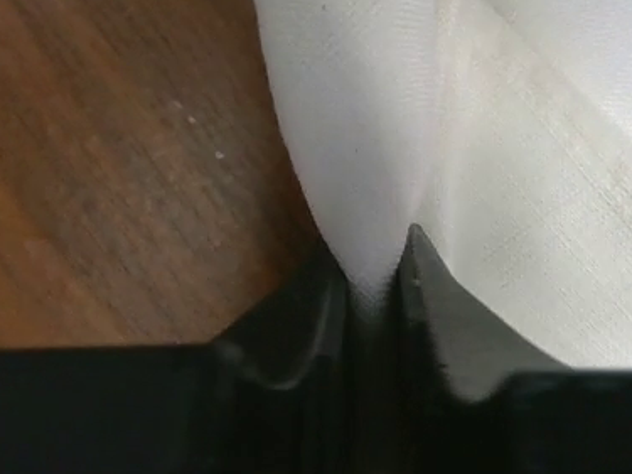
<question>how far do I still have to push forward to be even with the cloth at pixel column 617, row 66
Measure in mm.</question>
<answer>Along the tool axis, the cloth at pixel column 617, row 66 sits beyond the tool tip by 30mm.</answer>
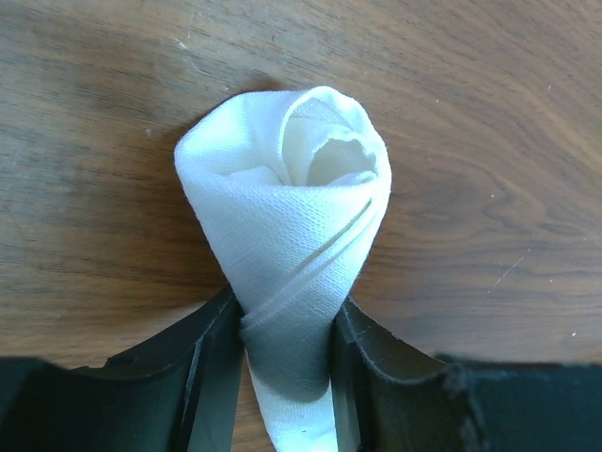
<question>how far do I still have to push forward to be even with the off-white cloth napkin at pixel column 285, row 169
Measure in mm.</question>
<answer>Along the tool axis, the off-white cloth napkin at pixel column 285, row 169 sits beyond the tool tip by 21mm.</answer>
